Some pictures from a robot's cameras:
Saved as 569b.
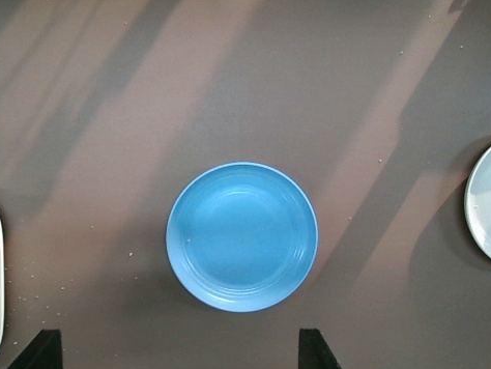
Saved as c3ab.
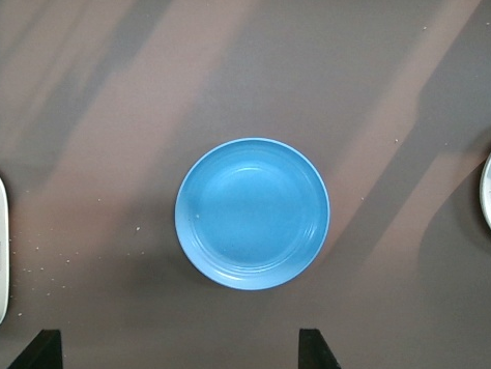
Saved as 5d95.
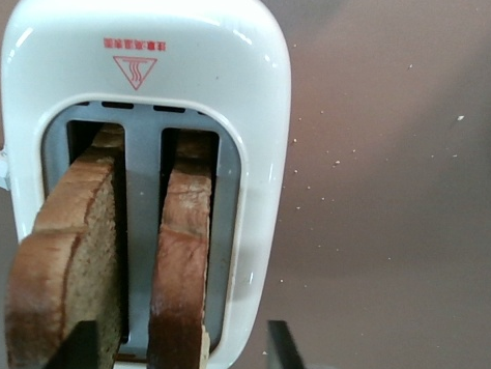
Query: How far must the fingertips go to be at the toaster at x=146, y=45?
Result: I estimate 11.7 cm.
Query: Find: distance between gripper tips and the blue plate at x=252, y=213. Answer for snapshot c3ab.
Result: Something like 37.8 cm.
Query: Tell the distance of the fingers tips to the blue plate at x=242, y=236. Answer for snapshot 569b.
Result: I estimate 38.6 cm.
